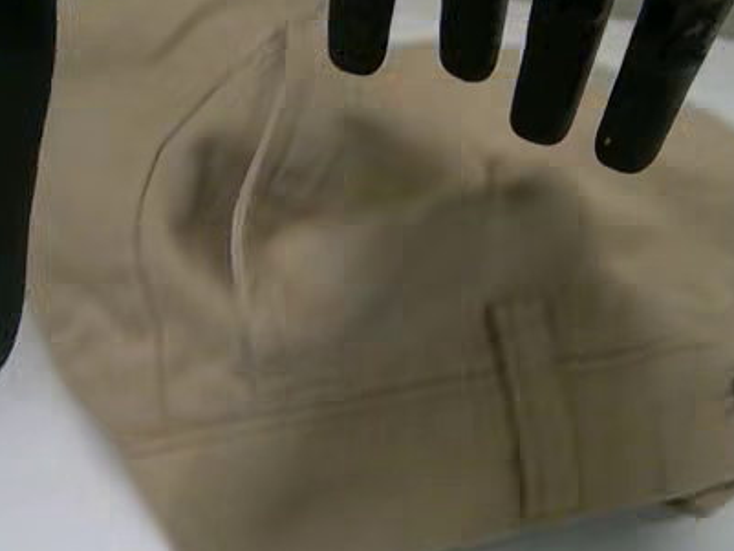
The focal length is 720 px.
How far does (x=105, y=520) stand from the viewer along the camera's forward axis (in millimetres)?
184

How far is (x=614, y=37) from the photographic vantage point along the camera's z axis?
0.685m

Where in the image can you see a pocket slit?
[244,224]

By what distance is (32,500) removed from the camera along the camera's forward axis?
186 mm

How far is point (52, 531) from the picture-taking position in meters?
0.180

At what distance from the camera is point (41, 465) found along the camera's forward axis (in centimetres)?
19.5

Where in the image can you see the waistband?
(363, 460)
